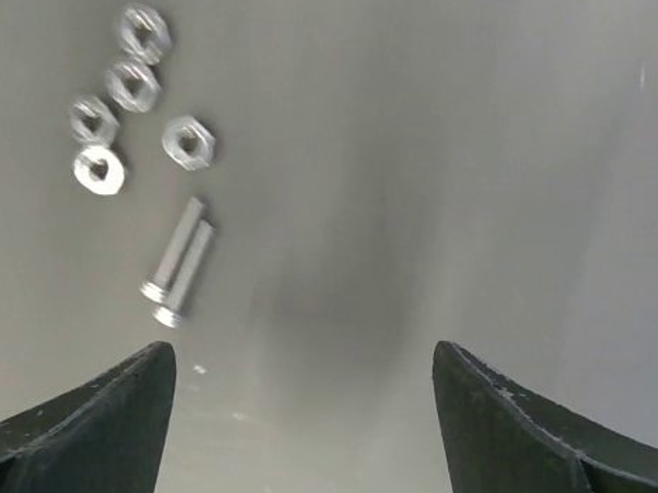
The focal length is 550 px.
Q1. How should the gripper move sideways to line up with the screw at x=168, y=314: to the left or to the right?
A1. left

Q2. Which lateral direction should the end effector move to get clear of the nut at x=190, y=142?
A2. right

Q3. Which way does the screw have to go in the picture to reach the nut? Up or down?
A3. up

